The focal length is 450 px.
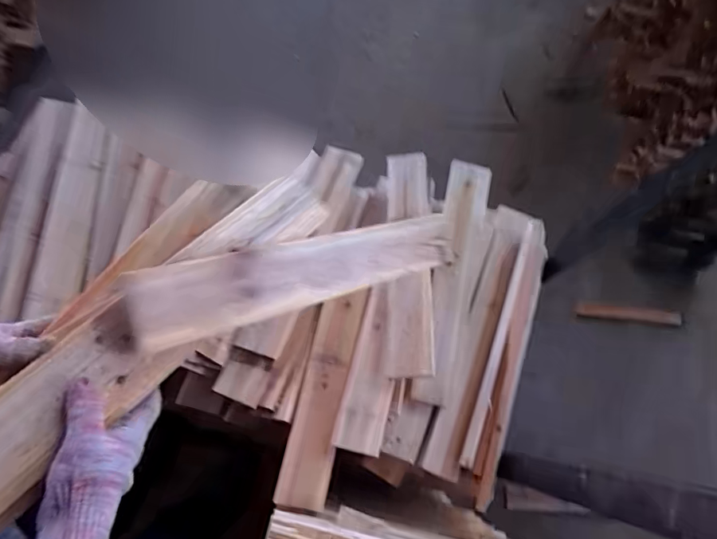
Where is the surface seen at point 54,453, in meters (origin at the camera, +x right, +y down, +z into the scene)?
(-0.268, 0.162, 0.401)

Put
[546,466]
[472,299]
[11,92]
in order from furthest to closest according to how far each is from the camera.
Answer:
[11,92] → [472,299] → [546,466]

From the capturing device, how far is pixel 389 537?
2.330 ft

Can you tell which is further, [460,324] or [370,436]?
[460,324]

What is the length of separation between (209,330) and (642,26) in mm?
2506

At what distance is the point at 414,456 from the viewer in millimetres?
805

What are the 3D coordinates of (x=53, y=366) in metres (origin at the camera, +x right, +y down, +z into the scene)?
(-0.280, 0.089, 0.418)

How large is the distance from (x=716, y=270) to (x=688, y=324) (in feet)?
0.997

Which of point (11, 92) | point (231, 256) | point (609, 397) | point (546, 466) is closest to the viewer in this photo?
point (231, 256)

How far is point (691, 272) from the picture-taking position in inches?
85.08

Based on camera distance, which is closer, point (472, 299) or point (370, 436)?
point (370, 436)

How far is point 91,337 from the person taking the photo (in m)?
0.441

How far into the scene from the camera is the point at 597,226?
219.1 centimetres

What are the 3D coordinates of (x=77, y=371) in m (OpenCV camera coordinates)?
(-0.263, 0.096, 0.425)

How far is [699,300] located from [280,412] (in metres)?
2.256

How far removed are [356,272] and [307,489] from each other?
0.399m

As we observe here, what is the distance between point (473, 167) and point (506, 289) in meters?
0.263

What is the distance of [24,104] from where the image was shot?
1.917 metres

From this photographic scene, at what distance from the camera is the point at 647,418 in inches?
92.94

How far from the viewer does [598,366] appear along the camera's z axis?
8.260 ft

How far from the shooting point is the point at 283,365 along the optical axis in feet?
2.672

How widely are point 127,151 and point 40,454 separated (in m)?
0.710
